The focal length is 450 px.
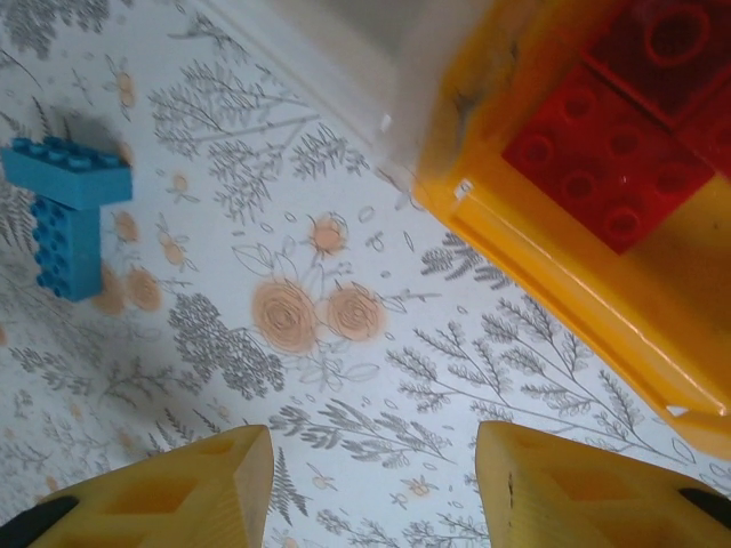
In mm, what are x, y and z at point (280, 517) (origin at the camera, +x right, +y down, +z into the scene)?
(-57, 158, 286)

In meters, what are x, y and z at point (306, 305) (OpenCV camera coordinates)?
(-0.031, 0.016, 0.221)

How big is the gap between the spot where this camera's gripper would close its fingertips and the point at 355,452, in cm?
15.7

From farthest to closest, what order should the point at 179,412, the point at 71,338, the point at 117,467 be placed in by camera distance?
1. the point at 117,467
2. the point at 71,338
3. the point at 179,412

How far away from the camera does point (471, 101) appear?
85mm

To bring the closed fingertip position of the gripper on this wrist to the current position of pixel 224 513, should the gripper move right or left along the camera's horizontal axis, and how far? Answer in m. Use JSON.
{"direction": "left", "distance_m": 0.023}

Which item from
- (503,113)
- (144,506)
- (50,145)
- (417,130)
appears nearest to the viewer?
(144,506)

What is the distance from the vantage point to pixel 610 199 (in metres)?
0.13

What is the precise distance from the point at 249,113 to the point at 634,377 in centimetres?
18.2

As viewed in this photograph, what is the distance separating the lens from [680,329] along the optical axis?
0.397 feet

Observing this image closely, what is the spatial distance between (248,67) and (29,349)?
0.33 m

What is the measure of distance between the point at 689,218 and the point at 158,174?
238mm

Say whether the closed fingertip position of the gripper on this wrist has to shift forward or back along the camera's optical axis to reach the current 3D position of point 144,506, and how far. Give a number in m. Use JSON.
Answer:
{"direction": "back", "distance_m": 0.022}

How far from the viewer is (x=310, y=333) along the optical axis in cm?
22.6

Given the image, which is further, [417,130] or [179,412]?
[179,412]

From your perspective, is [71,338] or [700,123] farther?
[71,338]

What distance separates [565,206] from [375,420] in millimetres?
144

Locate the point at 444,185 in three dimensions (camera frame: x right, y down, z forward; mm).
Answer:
(21, -24, 123)

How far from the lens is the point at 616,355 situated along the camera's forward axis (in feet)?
0.43

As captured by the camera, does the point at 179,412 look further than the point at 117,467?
No

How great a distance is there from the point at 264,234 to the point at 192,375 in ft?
0.39

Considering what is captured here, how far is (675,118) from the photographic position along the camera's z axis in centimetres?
11.4

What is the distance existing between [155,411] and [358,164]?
23.9 cm

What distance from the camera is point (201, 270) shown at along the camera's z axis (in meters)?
0.25

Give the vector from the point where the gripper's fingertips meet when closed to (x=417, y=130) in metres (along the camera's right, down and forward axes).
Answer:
(0.011, -0.070, 0.014)

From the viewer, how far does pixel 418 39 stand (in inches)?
3.39

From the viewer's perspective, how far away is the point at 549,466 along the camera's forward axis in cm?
7.1
